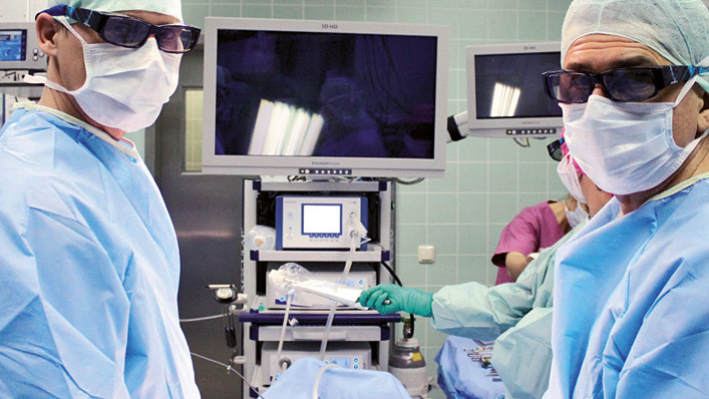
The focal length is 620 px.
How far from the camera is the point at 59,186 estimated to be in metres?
0.85

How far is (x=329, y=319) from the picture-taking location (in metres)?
2.03

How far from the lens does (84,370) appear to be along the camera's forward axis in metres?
0.79

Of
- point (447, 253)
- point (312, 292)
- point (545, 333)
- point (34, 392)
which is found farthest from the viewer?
point (447, 253)

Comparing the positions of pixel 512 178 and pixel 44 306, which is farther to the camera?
pixel 512 178

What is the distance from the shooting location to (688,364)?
820 millimetres

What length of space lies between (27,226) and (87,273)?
10 centimetres

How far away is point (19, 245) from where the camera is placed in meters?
0.78

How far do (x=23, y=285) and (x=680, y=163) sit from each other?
938 mm

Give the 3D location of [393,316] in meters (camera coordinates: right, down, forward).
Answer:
(0.13, 0.40, 2.12)

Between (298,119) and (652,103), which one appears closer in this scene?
(652,103)

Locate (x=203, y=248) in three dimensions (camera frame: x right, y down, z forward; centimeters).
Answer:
(-89, 29, 365)

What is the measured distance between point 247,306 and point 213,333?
1636 millimetres

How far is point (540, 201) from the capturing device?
11.9 feet

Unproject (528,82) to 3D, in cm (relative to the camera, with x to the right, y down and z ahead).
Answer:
(63, -42, 223)

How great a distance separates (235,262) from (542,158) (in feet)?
6.20

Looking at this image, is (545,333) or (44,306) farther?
(545,333)

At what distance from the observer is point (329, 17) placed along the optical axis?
3536 mm

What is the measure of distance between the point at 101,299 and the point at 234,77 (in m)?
1.36

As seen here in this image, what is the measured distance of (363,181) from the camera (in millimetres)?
2217

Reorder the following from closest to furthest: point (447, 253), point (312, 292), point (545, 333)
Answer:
point (545, 333) → point (312, 292) → point (447, 253)

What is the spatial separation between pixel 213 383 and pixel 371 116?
2270 mm

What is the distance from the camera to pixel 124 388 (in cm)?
85
